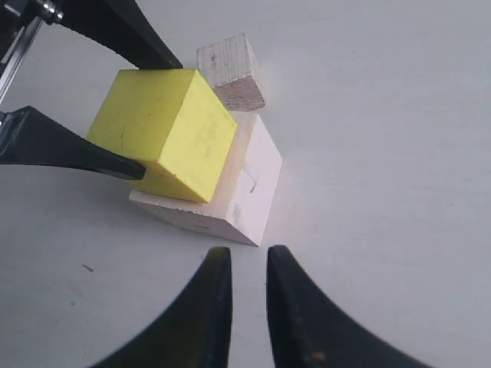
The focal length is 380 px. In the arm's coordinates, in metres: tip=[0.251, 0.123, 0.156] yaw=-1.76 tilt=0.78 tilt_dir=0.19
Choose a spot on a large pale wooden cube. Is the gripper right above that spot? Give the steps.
Large pale wooden cube: at (235, 215)
Spot straight below the gripper: (325, 297)
Gap right in the picture ≈ -0.048 m
Gap up in the picture ≈ 0.051 m
Picture right, in the arm's axes = (cos(yaw), sin(yaw)) = (cos(-1.76), sin(-1.76)) = (-0.188, -0.982)
Picture up, in the arm's axes = (-sin(yaw), cos(yaw)) = (0.982, -0.188)
Move = gap right · picture right + gap up · picture up = -0.048 · (-0.188, -0.982) + 0.051 · (0.982, -0.188) = (0.059, 0.038) m
Target = tip + move = (0.251, 0.123) + (0.059, 0.038) = (0.310, 0.161) m
Length of the move = √(0.059² + 0.038²) = 0.070 m
Lined up (within 0.02 m)? 0.070 ≥ 0.02, so no
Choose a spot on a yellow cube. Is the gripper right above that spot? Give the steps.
Yellow cube: at (163, 119)
Spot straight below the gripper: (325, 297)
Gap right in the picture ≈ -0.063 m
Gap up in the picture ≈ 0.087 m
Picture right, in the arm's axes = (cos(yaw), sin(yaw)) = (cos(-1.76), sin(-1.76)) = (-0.188, -0.982)
Picture up, in the arm's axes = (-sin(yaw), cos(yaw)) = (0.982, -0.188)
Move = gap right · picture right + gap up · picture up = -0.063 · (-0.188, -0.982) + 0.087 · (0.982, -0.188) = (0.097, 0.046) m
Target = tip + move = (0.251, 0.123) + (0.097, 0.046) = (0.348, 0.169) m
Length of the move = √(0.097² + 0.046²) = 0.107 m
Lined up (within 0.02 m)? 0.107 ≥ 0.02, so no
